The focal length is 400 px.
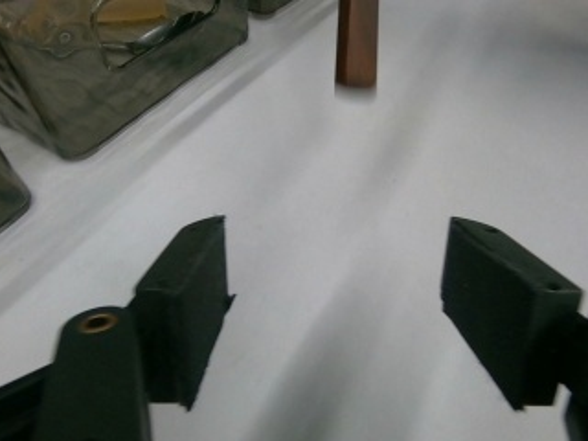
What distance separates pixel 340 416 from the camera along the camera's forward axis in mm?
134

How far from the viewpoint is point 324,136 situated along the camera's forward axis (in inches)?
8.56

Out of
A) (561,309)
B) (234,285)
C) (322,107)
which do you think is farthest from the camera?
(322,107)

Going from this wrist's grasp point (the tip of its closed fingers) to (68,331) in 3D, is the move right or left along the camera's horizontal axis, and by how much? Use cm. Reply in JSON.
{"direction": "left", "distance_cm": 4.8}

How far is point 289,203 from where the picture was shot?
188mm

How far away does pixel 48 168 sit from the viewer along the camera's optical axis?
19.2 cm

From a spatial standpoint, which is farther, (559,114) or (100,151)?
(559,114)

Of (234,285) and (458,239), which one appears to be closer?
(458,239)

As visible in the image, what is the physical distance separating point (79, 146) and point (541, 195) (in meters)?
0.230

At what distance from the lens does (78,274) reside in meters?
0.160

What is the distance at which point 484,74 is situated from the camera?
266 mm

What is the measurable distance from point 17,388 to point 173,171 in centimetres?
14.4

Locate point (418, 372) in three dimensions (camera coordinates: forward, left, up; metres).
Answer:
(0.144, -0.045, -0.055)

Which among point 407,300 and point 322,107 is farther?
point 322,107

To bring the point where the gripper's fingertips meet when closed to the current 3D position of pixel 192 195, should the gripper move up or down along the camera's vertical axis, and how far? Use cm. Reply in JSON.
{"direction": "up", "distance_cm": 1.9}

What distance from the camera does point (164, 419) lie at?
130 mm

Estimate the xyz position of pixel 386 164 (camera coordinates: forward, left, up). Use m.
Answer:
(0.208, -0.049, 0.029)

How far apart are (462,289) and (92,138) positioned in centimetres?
18.1

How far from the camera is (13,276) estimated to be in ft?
0.518

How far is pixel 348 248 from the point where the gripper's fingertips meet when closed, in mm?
62

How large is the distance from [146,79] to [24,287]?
11.5 cm

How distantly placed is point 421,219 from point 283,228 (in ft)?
0.214

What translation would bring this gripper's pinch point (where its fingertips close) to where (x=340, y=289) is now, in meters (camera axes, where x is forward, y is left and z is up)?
(0.049, -0.007, -0.021)

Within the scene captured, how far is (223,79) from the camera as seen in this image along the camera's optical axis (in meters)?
0.243

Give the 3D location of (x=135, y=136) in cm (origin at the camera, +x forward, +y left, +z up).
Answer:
(20.9, 8.2, 4.4)

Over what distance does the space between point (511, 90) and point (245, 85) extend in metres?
0.172

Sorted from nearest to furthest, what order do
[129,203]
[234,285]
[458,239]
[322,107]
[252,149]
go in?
[458,239] < [234,285] < [129,203] < [252,149] < [322,107]
